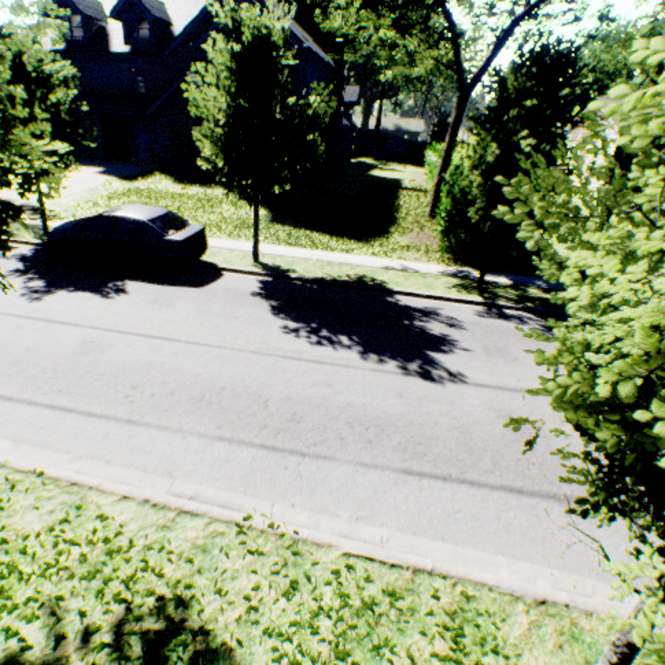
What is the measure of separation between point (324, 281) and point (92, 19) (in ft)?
96.1

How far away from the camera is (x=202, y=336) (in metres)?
9.27

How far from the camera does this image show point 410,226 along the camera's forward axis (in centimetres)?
1981

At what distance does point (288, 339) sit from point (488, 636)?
6.44 m

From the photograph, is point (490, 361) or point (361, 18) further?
point (361, 18)

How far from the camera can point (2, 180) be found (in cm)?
360

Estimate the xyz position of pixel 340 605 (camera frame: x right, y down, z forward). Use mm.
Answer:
(64, 2582, 4190)

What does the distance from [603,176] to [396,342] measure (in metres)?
7.29

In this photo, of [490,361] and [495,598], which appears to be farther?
[490,361]

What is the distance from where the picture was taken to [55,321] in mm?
9253

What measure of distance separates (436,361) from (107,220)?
10.1 meters

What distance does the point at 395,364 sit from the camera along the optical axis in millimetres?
8970

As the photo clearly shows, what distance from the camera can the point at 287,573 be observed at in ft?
14.5

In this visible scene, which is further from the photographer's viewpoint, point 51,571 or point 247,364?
point 247,364

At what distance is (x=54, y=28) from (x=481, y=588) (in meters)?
6.53

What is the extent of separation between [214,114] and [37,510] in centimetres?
1097

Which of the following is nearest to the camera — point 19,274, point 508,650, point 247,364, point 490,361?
point 508,650

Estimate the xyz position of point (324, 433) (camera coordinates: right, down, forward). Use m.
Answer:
(-0.15, 1.55, 6.73)

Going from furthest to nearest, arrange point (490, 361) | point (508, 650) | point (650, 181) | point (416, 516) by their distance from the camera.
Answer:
point (490, 361) > point (416, 516) > point (508, 650) > point (650, 181)

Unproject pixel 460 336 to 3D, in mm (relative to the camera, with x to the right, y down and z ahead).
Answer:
(2936, 95, 10498)

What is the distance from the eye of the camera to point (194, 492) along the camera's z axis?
542 cm

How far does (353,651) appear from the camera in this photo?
389 centimetres

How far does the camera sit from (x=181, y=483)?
553 cm
